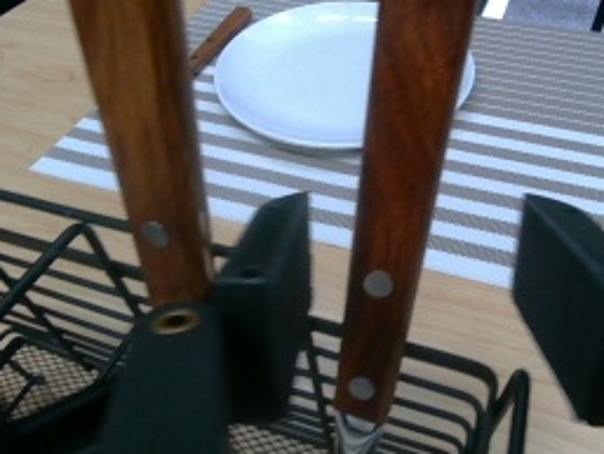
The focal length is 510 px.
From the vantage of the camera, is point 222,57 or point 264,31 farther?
point 264,31

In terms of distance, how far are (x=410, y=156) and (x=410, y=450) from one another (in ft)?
0.569

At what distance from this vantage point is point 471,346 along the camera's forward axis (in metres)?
0.253

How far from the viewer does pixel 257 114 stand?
0.375 meters

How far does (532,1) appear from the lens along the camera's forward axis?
1641mm

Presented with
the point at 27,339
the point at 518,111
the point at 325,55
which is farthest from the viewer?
the point at 325,55

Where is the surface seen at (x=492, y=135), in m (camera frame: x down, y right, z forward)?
(-0.066, 0.137, 0.352)

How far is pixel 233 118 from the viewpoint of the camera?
390 mm

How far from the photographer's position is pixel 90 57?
0.262 ft

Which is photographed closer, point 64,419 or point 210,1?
point 64,419

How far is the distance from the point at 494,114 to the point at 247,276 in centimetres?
34.3

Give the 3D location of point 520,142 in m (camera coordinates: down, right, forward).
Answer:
(-0.060, 0.154, 0.344)

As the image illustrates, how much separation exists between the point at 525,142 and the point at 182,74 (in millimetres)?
317

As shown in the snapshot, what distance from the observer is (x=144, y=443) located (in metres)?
0.051

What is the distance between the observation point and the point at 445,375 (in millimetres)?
245

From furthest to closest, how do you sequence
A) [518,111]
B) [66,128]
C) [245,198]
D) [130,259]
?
[66,128]
[518,111]
[245,198]
[130,259]

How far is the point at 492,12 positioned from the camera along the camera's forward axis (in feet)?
5.243

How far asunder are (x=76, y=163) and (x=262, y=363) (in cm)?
33.7

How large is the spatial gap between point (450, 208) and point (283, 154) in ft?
0.400

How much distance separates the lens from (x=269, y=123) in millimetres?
365

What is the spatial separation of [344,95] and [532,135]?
14.3 centimetres

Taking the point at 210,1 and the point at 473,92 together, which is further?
the point at 210,1

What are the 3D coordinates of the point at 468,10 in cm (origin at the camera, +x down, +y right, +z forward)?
(-3.5, 2.7, 7.8)
